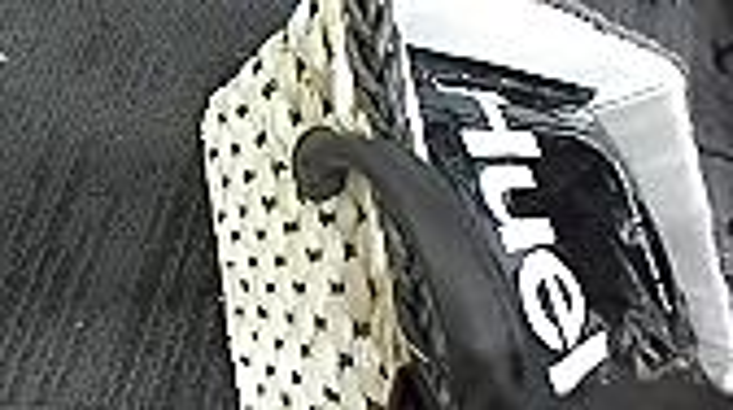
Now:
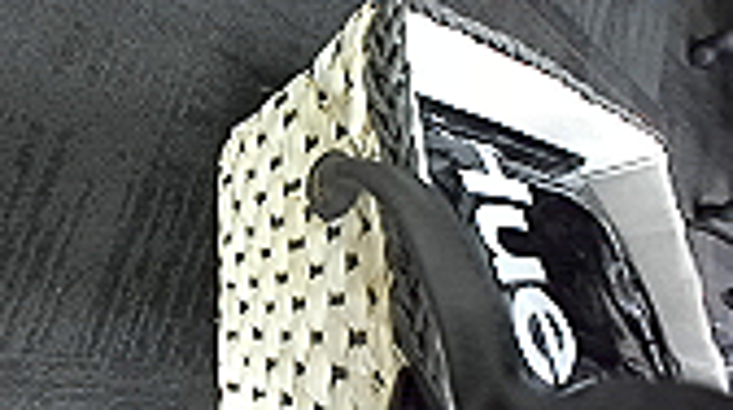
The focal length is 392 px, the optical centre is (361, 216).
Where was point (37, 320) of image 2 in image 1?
[52, 363]
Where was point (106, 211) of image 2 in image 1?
[133, 230]
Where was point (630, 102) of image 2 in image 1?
hidden
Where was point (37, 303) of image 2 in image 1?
[53, 341]
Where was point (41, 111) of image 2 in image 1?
[61, 116]
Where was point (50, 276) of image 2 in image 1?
[68, 310]
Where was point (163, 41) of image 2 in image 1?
[195, 40]
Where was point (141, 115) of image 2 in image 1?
[173, 121]
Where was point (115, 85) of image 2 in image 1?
[144, 87]
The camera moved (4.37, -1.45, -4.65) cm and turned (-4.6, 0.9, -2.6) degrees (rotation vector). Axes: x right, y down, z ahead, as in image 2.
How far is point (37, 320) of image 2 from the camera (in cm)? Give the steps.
Same point in image 1: (52, 363)
Lens distortion: small
Without the rotation = (52, 363) rotated by (4.6, -0.9, 2.6) degrees = (44, 316)
Parallax in x = 44 - 37 = 7 px, too small to triangulate
Estimated depth ≈ 28.4 cm
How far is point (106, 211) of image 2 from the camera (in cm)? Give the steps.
Same point in image 1: (133, 230)
Lens distortion: small
Without the rotation = (133, 230) rotated by (4.6, -0.9, 2.6) degrees = (125, 188)
Parallax in y = 188 - 211 = -23 px
Pixels from centre = 188 - 216 = -28 px
Depth = (focal length * move down - pixels from centre * move ahead) / parallax = (392 * (-1.45) - (-28) * (-4.65)) / (-23) = (-568.4 - 130.2) / (-23) = -698.6 / (-23) = 30.4 cm
